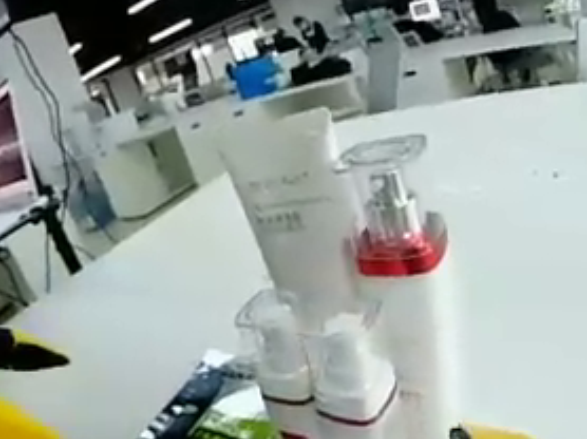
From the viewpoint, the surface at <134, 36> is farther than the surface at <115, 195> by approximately 1.21 m.
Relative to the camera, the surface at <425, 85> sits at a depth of 2.23 m.
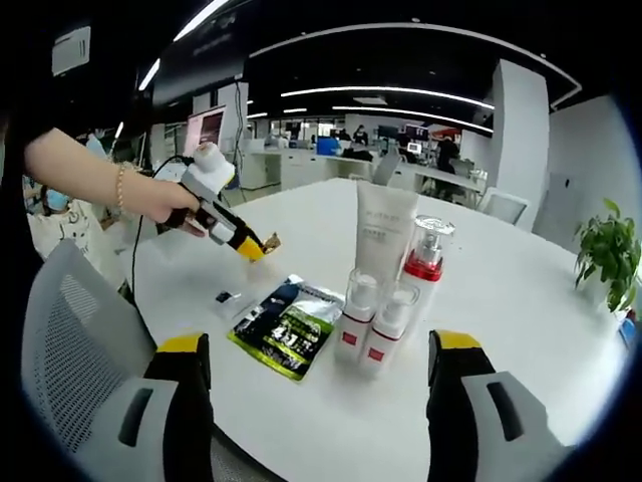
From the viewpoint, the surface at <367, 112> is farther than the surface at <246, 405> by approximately 4.77 m.
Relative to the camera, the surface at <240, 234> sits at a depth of 0.32 m.
